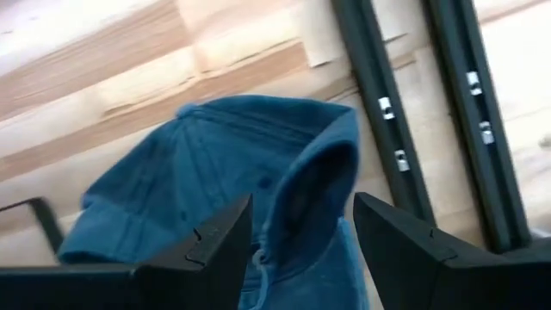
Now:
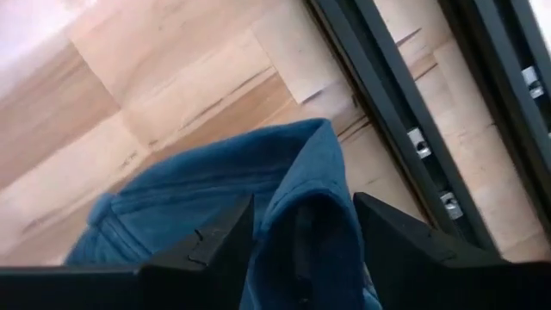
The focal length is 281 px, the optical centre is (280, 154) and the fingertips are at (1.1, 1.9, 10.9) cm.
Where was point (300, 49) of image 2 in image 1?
[321, 30]
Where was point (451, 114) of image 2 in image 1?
[419, 100]
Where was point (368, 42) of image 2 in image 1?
[365, 33]
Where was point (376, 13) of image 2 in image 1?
[372, 14]
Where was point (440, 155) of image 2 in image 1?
[399, 121]
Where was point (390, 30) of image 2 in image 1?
[385, 31]
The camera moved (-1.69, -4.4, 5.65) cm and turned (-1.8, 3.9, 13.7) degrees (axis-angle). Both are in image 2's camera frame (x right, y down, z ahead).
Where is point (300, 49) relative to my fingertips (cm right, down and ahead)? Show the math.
Match in image 1: (321, 30)
Lens distortion: small
With the camera's turn undone = (321, 30) rotated by (1.8, -3.9, -13.7) degrees = (270, 16)
Shift in y = 16 − 49 = -33 px
Pixels from centre = 16 − 154 = -138 px
Depth = (focal length × move down − pixels from centre × move ahead) ÷ shift = (281 × (-4.4) − (-138) × 5.65) ÷ (-33) = (-1236.4 − (-779.7)) ÷ (-33) = -456.7 ÷ (-33) = 13.8 cm
Right of the camera = (x − centre x) × depth ÷ focal length = (300 − 280) × 13.8 ÷ 281 = 1.0 cm
Down from the camera = (y − centre y) × depth ÷ focal length = (49 − 154) × 13.8 ÷ 281 = -5.2 cm
From the fingertips = (right, down, depth) − fingertips = (1.0, -5.2, 13.8) − (1.1, 1.9, 10.9) = (-0.1, -7.1, 2.9) cm
Would closing now pinch that exact spot? no
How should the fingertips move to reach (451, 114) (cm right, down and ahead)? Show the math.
Match in image 1: (419, 100)
Lens distortion: small
With the camera's turn undone = (419, 100) rotated by (1.8, -3.9, -13.7) degrees = (380, 64)
Shift in x = 380 − 451 = -71 px
Pixels from centre = 380 − 280 = 100 px
Depth = (focal length × move right − pixels from centre × move ahead) ÷ shift = (281 × (-1.69) − 100 × 5.65) ÷ (-71) = (-474.89 − 565) ÷ (-71) = -1039.89 ÷ (-71) = 14.6 cm
Right of the camera = (x − centre x) × depth ÷ focal length = (451 − 280) × 14.6 ÷ 281 = 8.9 cm
Down from the camera = (y − centre y) × depth ÷ focal length = (114 − 154) × 14.6 ÷ 281 = -2.1 cm
From the fingertips = (right, down, depth) − fingertips = (8.9, -2.1, 14.6) − (1.1, 1.9, 10.9) = (7.8, -4.0, 3.7) cm
Would closing now pinch that exact spot? no
